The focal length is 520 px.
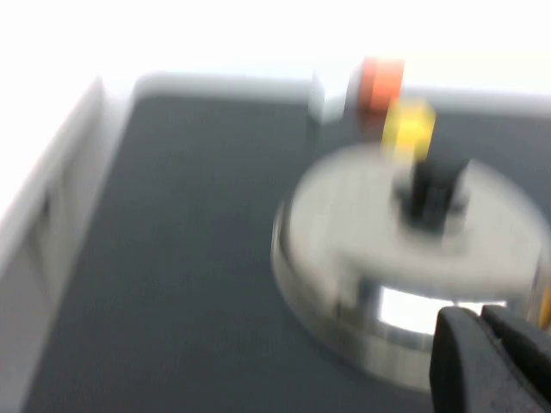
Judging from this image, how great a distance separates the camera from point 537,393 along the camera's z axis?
78 millimetres

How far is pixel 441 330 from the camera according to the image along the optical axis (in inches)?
4.23

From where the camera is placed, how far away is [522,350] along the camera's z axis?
0.09 m

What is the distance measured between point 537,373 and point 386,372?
26.4 cm

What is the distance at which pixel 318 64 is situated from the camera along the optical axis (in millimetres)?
627

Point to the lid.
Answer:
[413,249]

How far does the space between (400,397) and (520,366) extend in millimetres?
250

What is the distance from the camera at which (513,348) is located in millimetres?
92

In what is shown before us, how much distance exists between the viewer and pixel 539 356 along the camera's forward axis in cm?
8.8

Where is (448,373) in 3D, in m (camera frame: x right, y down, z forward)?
(0.033, 0.031, 0.100)

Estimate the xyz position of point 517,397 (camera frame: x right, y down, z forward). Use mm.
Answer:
(35, 27, 76)

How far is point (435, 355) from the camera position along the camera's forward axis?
0.11 meters

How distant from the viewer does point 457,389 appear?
0.09m
